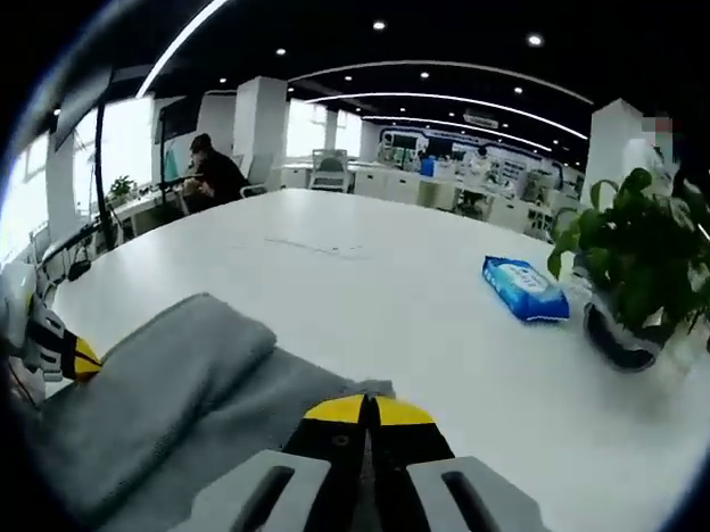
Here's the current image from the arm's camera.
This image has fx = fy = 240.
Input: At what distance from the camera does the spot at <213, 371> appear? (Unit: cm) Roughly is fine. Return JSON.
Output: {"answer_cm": 17}
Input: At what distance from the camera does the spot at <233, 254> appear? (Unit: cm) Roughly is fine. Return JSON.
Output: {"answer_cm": 43}
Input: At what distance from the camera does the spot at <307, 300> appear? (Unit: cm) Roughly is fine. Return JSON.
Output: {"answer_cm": 31}
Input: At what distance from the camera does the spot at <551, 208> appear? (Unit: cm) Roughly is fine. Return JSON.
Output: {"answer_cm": 210}
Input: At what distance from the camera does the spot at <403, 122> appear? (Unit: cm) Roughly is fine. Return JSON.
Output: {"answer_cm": 595}
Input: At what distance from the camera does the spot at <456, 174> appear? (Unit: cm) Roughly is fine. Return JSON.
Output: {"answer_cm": 278}
